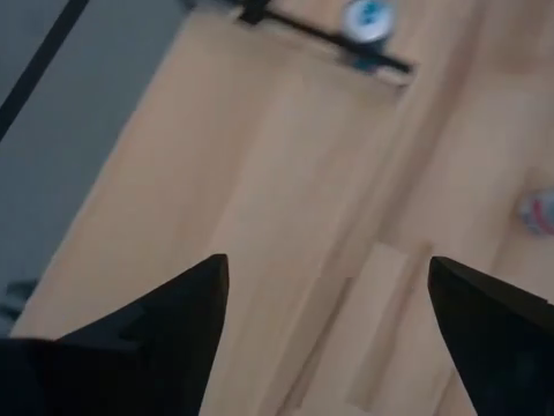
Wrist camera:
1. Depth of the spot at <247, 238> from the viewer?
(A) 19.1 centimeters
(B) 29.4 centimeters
B
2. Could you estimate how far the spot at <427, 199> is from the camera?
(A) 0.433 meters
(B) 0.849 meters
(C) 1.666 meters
A
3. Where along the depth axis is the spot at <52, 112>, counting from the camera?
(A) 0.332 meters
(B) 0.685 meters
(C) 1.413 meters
C
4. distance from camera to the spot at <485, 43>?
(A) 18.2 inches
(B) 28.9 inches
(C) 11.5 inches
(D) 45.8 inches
A
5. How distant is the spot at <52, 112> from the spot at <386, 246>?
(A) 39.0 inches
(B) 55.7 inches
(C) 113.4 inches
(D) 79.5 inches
B
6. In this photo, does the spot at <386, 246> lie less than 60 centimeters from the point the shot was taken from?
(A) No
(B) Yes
B
